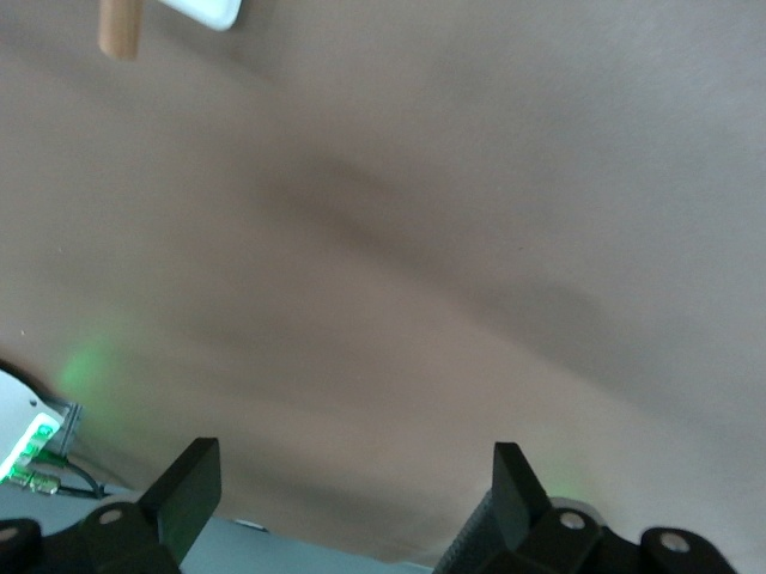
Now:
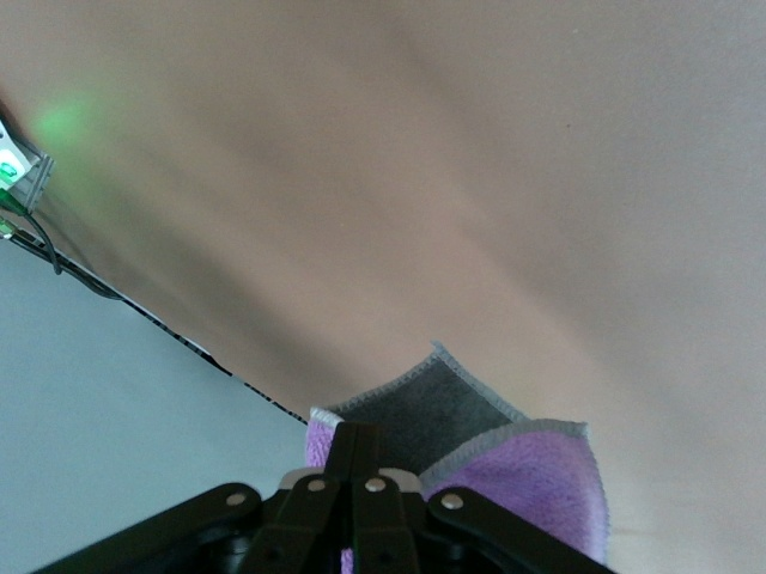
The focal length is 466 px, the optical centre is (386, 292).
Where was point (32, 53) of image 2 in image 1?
[55, 328]
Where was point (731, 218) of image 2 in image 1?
[677, 266]
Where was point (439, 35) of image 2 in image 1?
[393, 216]
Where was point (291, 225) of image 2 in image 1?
[311, 389]
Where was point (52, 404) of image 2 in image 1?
out of view
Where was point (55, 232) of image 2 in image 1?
[91, 466]
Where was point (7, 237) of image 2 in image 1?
[53, 491]
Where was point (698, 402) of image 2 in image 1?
[728, 414]
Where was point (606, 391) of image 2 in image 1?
[643, 433]
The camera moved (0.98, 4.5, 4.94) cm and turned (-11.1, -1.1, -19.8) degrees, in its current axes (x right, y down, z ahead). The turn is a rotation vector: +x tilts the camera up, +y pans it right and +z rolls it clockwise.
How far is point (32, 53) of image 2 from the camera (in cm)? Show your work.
Same point in image 1: (55, 328)
Lens distortion: small
Without the rotation = (55, 328) rotated by (11.1, 1.1, 19.8) degrees = (82, 124)
Shift in y = 124 − 53 = 71 px
Pixels from centre = 124 − 292 = -168 px
Depth = (focal length × move down − pixels from centre × move ahead) / shift = (466 × 4.5 − (-168) × 4.94) / 71 = (2097 − (-829.92)) / 71 = 2926.92 / 71 = 41.2 cm
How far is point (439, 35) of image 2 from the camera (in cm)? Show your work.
Same point in image 1: (393, 216)
Lens distortion: small
Without the rotation = (393, 216) rotated by (11.1, 1.1, 19.8) degrees = (445, 130)
Shift in y = 130 − 35 = 95 px
Pixels from centre = 130 − 292 = -162 px
Depth = (focal length × move down − pixels from centre × move ahead) / shift = (466 × 4.5 − (-162) × 4.94) / 95 = (2097 − (-800.28)) / 95 = 2897.28 / 95 = 30.5 cm
